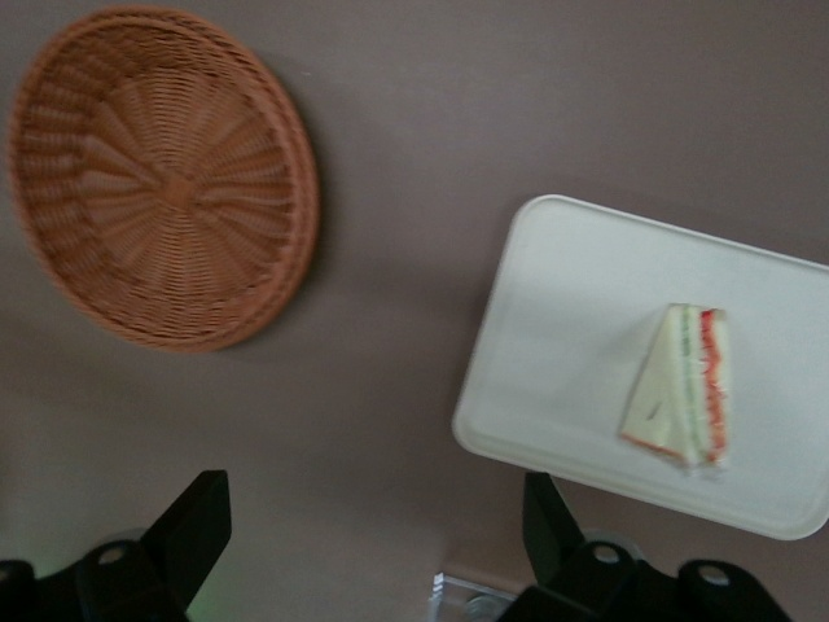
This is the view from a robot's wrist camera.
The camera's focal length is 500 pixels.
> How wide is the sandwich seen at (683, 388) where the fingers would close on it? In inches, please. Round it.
3 inches.
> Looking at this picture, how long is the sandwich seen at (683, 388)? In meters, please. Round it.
0.15 meters.
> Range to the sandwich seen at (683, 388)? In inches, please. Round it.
19 inches.
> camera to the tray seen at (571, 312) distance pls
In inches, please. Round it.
19 inches.
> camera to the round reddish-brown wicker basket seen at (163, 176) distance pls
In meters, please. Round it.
0.48 meters.
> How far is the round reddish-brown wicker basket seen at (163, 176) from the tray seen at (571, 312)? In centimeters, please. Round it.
41 centimeters.
